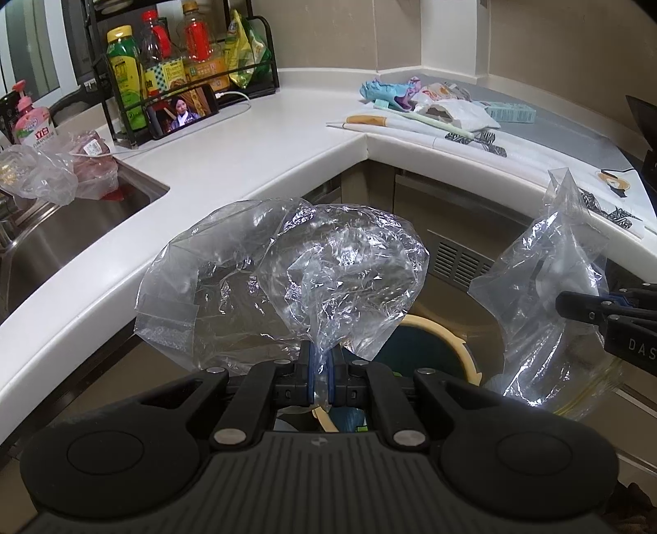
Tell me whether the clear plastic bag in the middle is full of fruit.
No, it looks empty.

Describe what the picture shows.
A black gripper holds a clear plastic bag in front of a white kitchen counter with a sink and a rack of bottles, while another gripper at the right holds a second clear bag.

Need depth of the white counter @ [230, 151] from the camera.
0.365 m

